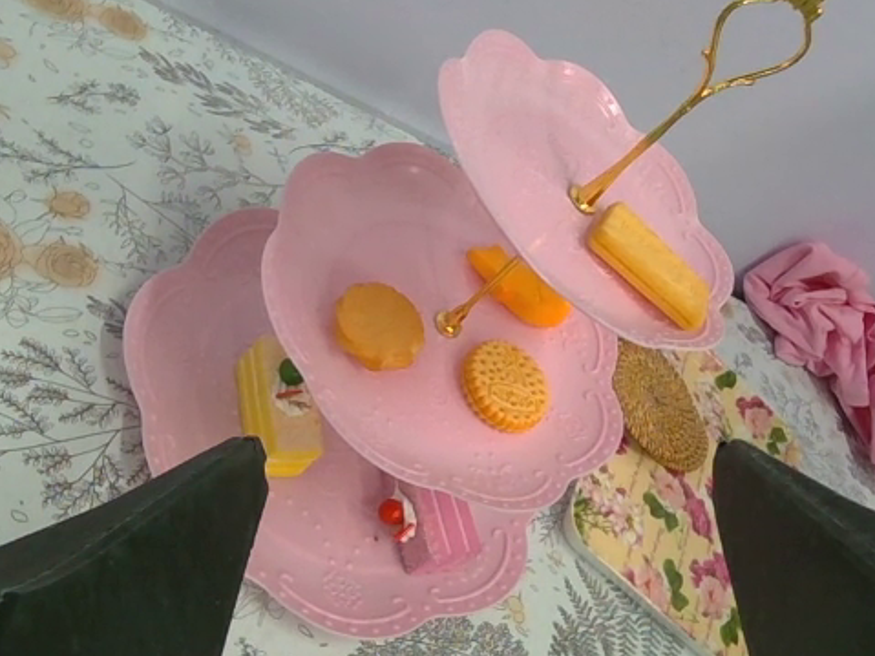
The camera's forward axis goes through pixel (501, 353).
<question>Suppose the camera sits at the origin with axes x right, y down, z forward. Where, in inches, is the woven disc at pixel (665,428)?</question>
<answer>(5.1, 2.3, 24.5)</answer>
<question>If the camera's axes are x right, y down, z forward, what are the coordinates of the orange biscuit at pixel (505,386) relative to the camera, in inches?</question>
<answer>(0.1, 0.6, 14.8)</answer>
